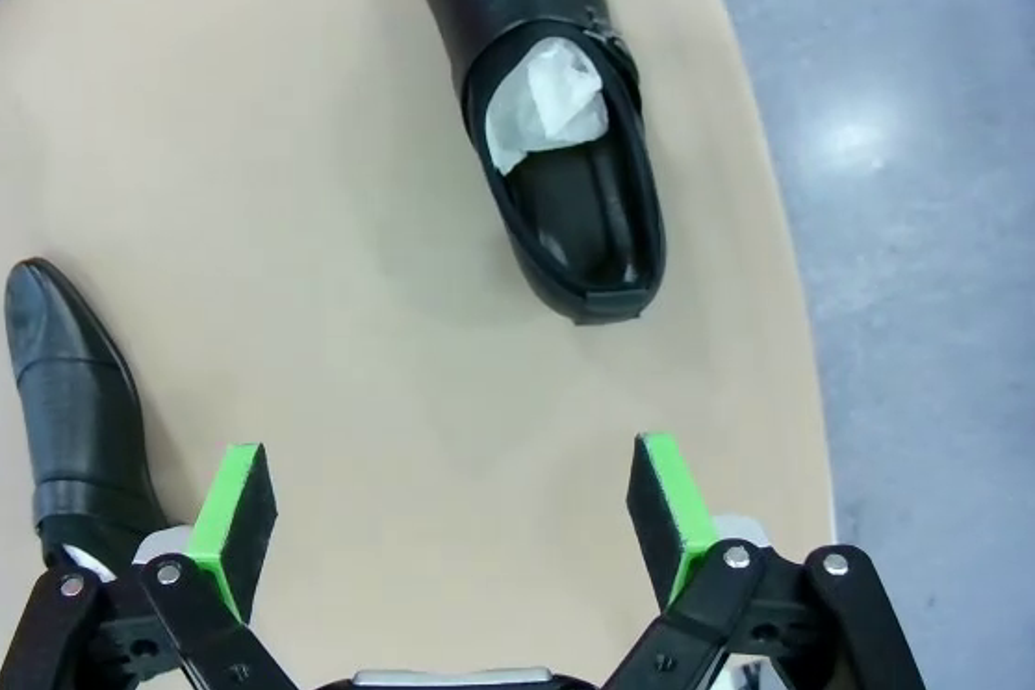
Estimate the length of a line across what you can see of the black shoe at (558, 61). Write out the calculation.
True size ~ 7.2 cm
Endpoints: (459, 93), (622, 41)
Size in the image = sqrt((622 - 459)**2 + (93 - 41)**2) = 171 px
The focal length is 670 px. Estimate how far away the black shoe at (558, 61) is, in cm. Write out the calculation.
Depth = focal length * true size / size in the image = 670 * 7.2 / 171 = 28.2 cm
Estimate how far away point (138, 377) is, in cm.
40.0
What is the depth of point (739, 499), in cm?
35.6
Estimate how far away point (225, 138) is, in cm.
37.3
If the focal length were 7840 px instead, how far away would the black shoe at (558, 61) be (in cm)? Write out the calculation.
Depth = focal length * true size / size in the image = 7840 * 7.2 / 171 = 330.1 cm
